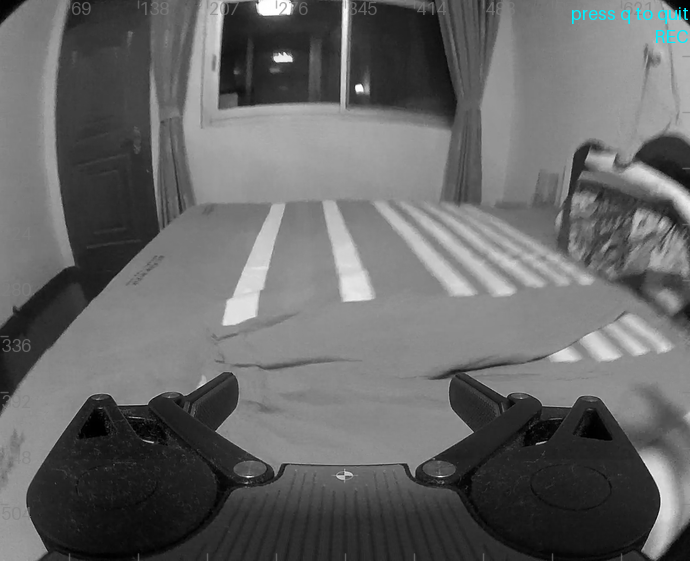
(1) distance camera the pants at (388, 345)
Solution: About 1.4 feet
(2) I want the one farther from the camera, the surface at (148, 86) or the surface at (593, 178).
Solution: The surface at (148, 86)
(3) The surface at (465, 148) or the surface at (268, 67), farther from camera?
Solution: The surface at (465, 148)
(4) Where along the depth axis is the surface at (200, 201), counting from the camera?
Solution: About 5.8 feet
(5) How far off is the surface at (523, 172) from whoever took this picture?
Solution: About 6.0 feet
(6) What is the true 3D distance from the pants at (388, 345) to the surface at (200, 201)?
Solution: About 5.9 feet
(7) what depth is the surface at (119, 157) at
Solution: About 4.9 feet
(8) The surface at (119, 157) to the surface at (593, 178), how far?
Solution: About 7.8 feet
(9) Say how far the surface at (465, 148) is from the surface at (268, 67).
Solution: About 4.4 feet
